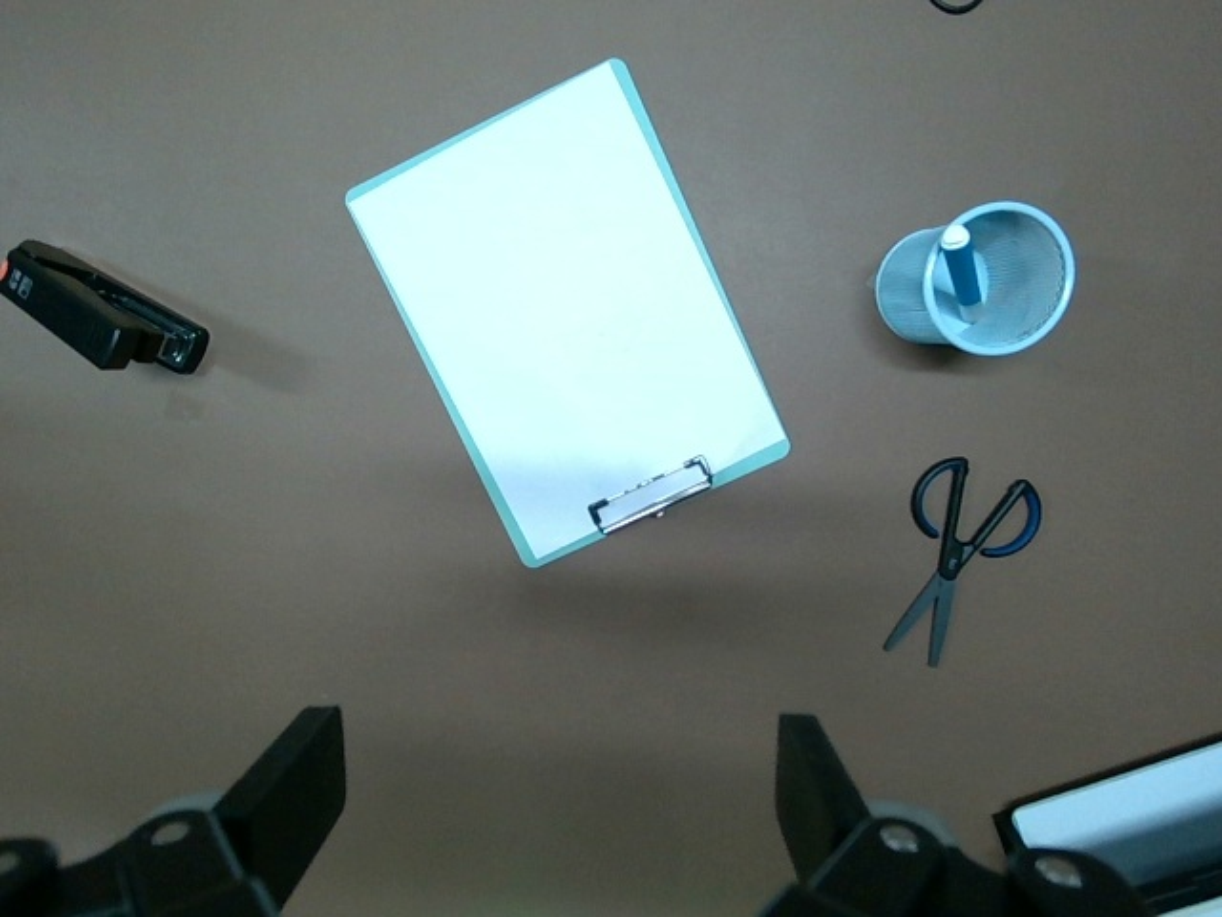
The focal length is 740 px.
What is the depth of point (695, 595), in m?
0.573
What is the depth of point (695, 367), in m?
0.545
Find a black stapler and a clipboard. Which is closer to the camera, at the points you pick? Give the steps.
Black stapler: pixel (96, 314), depth: about 46.8 cm
Clipboard: pixel (537, 247), depth: about 53.5 cm
Compare the depths: 46.8 < 53.5
Closer to the camera: black stapler
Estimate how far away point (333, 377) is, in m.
0.554
